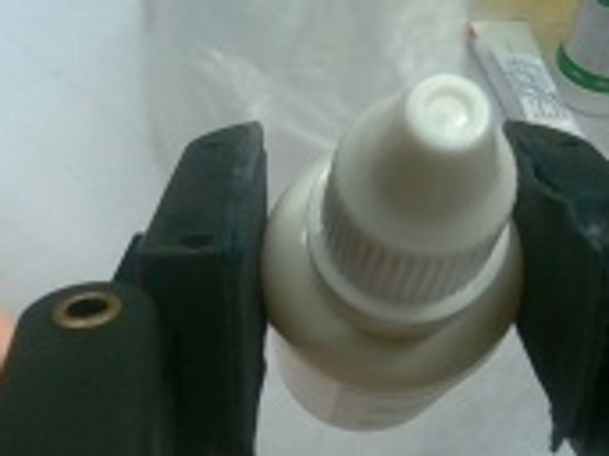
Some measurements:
Measured from the camera, point (318, 318) is 9.3 cm away.
From the viewpoint of this photo, point (97, 336) is 6.9 cm away.
The real-world distance between point (97, 336) and point (48, 386) is approximately 0.8 cm.
From the viewpoint of this photo, point (286, 415) is 22.9 cm away.
The image puts point (48, 386) at a depth of 6.3 cm.
The depth of point (186, 422) is 8.2 cm.
